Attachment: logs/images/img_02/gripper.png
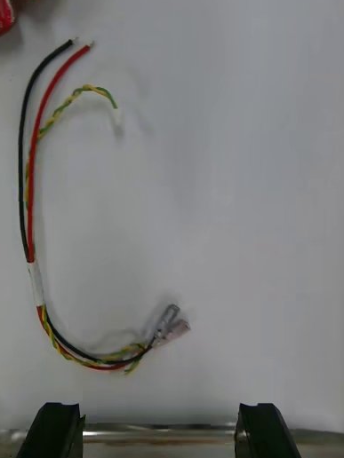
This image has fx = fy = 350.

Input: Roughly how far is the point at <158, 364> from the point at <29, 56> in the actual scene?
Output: 15.4 cm
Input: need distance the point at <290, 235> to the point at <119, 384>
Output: 11.9 cm
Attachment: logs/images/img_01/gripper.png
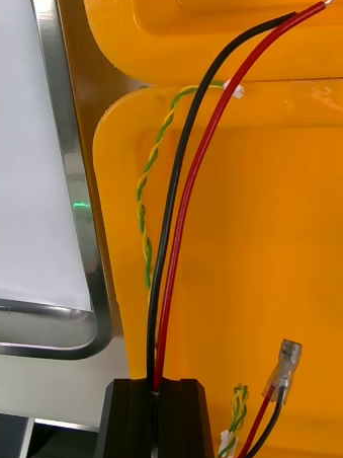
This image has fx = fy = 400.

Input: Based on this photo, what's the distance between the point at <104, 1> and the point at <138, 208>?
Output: 7.3 cm
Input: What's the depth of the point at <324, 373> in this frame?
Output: 27.2 cm
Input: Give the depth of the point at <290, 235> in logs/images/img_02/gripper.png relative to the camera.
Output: 15.7 cm
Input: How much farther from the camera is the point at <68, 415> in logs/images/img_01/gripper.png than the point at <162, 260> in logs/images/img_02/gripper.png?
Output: 18.6 cm
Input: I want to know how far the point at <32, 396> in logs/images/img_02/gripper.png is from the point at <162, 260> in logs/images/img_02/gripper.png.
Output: 11.2 cm
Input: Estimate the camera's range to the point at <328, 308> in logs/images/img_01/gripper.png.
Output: 24.5 cm
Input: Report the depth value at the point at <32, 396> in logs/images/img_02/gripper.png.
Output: 19.1 cm
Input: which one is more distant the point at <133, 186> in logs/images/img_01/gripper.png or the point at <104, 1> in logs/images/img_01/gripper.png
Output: The point at <133, 186> in logs/images/img_01/gripper.png
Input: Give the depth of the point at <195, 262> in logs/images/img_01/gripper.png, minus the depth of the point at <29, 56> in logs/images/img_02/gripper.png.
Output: 10.3 cm
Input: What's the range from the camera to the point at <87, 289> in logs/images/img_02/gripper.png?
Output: 17.0 cm
